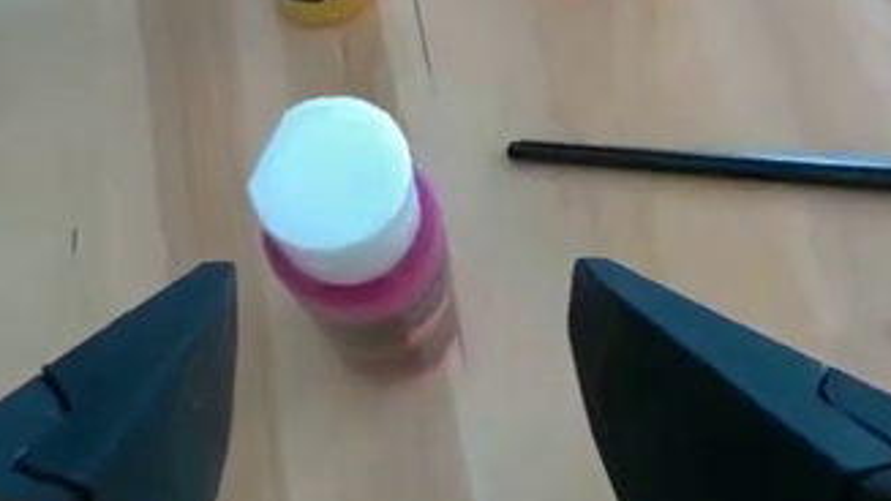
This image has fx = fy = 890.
Is the dark-handled paintbrush closer to the image's right edge than to its left edge?
yes
A stop to keep the dark-handled paintbrush from being dragged toward the gripper should go on which side of the dark-handled paintbrush, right or left, in the camera's view?
left
